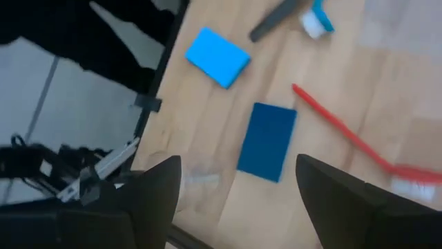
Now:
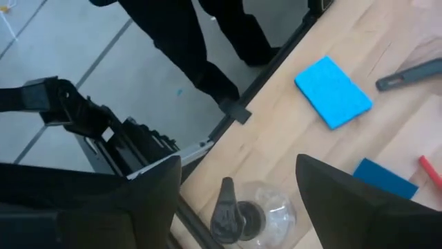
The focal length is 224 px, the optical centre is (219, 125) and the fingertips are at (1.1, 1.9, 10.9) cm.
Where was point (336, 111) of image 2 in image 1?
[225, 71]
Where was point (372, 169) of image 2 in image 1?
[263, 110]
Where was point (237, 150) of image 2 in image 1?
[160, 135]
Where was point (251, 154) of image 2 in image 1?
[172, 134]
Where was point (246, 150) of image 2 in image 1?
[167, 133]
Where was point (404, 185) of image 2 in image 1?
[287, 113]
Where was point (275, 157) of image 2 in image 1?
[192, 129]
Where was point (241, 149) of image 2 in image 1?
[163, 133]
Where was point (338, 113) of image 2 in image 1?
[226, 73]
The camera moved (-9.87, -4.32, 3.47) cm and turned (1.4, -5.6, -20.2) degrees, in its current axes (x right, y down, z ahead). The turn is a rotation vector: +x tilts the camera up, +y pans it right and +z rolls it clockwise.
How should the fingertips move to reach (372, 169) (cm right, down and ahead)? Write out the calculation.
In image 1: (263, 110)
Lens distortion: small
Without the rotation = (263, 110) rotated by (-1.4, 5.6, 20.2) degrees = (287, 135)
Disparity in x = 287 - 372 = -85 px
Pixels from centre = 287 - 219 = 68 px
Depth = (focal length × move right - pixels from centre × move ahead) / disparity = (224 × (-9.87) - 68 × 3.47) / (-85) = (-2210.88 - 235.96) / (-85) = -2446.84 / (-85) = 28.8 cm
Right of the camera ≈ 20.0 cm
Down from the camera ≈ 5.6 cm
From the fingertips = (right, down, depth) - fingertips = (20.0, 5.6, 28.8) - (1.1, 1.9, 10.9) = (18.9, 3.7, 17.9) cm
Would closing now pinch that exact spot? no
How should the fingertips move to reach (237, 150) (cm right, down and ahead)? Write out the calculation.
In image 1: (160, 135)
Lens distortion: small
Without the rotation = (160, 135) rotated by (-1.4, 5.6, 20.2) degrees = (182, 123)
Disparity in x = 182 - 237 = -55 px
Pixels from centre = 182 - 219 = -37 px
Depth = (focal length × move right - pixels from centre × move ahead) / disparity = (224 × (-9.87) - (-37) × 3.47) / (-55) = (-2210.88 - (-128.39)) / (-55) = -2082.49 / (-55) = 37.9 cm
Right of the camera ≈ 3.2 cm
Down from the camera ≈ 4.1 cm
From the fingertips = (right, down, depth) - fingertips = (3.2, 4.1, 37.9) - (1.1, 1.9, 10.9) = (2.1, 2.2, 27.0) cm
Would closing now pinch that exact spot? no
